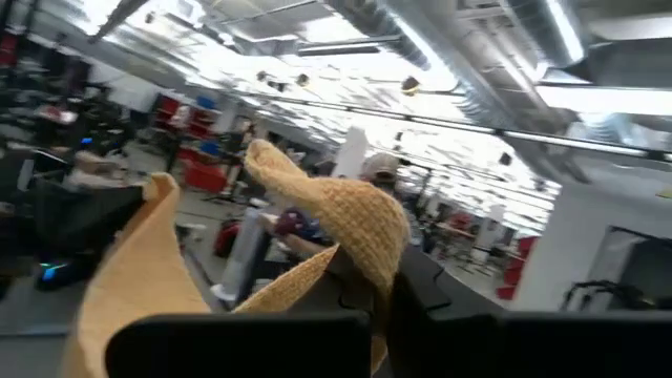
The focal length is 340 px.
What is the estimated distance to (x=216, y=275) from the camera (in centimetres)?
331.6

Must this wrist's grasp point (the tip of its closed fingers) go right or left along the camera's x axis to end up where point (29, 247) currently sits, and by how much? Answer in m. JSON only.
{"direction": "left", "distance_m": 0.275}

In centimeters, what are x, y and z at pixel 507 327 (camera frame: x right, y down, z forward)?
(1.8, 1.5, 3.5)

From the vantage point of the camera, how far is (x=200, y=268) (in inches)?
130.74

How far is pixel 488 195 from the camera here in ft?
15.991

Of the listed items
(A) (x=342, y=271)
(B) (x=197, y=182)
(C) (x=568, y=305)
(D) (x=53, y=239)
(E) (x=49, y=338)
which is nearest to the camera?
(A) (x=342, y=271)

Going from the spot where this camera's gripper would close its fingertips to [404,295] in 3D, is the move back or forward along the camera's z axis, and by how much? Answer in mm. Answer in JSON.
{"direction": "back", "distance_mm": 42}

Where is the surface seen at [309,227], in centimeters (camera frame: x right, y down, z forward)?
(-14.3, 22.1, 188.2)

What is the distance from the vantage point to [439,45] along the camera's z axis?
321.7 cm

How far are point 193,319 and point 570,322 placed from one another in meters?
0.038

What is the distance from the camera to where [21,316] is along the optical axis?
5.668ft

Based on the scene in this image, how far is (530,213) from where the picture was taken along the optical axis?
476.0 centimetres

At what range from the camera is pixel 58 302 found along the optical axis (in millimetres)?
2031

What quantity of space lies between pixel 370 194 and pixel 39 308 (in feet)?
8.589

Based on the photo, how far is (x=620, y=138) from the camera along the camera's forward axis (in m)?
3.170

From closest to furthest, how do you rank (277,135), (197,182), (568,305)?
(568,305) → (197,182) → (277,135)

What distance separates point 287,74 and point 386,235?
217.92 inches

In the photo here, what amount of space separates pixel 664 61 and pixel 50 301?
4.104 m

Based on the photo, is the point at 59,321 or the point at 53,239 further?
the point at 59,321

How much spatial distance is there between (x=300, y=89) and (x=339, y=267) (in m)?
5.479

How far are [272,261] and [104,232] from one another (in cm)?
183.3

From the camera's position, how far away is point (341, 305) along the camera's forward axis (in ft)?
0.195

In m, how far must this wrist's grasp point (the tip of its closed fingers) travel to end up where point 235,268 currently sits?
3.067

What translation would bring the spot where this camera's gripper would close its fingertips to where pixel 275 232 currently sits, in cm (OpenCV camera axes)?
(-34.3, 23.4, 179.4)

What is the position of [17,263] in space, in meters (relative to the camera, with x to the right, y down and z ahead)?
(-0.278, 0.066, 0.294)

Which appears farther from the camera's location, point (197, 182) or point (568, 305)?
point (197, 182)
